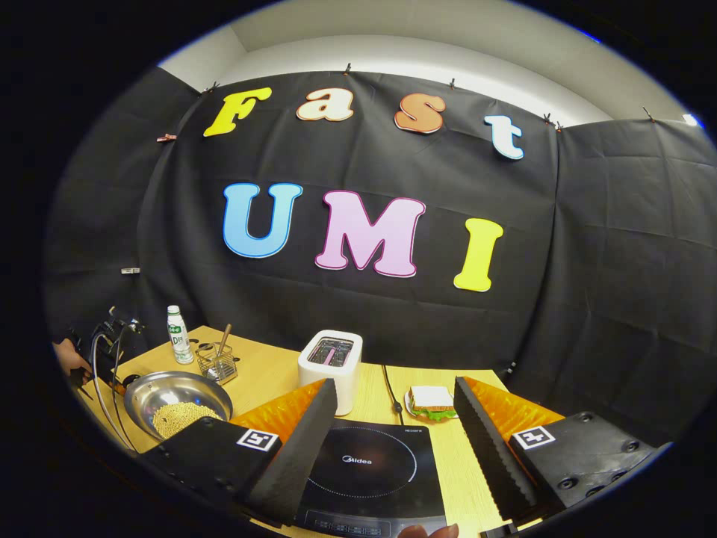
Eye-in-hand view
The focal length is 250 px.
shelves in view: no
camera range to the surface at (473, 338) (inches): 35.1
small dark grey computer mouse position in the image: not in frame
